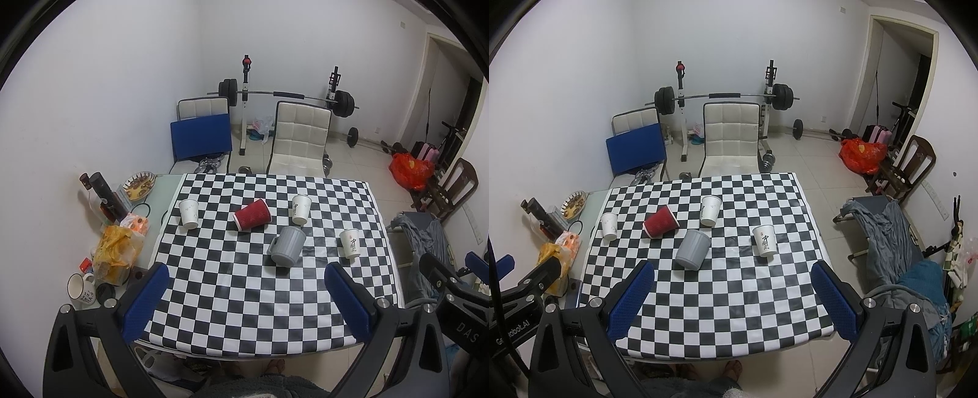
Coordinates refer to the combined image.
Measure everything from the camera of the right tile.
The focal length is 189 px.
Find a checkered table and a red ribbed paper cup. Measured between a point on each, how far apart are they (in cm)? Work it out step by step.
Checkered table: at (734, 306), depth: about 51.9 cm
Red ribbed paper cup: at (660, 221), depth: about 62.6 cm
Difference in the image plane: about 35.8 cm
Depth difference = 62.6 - 51.9 = 10.7 cm
Total distance = sqrt(difference in the image plane^2 + depth difference^2) = sqrt(35.8^2 + 10.7^2) = 37.4 cm
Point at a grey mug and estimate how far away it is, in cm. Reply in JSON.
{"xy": [693, 249], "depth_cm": 55.5}
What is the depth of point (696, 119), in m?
2.33
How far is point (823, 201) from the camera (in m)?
1.82
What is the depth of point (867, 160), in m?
1.88
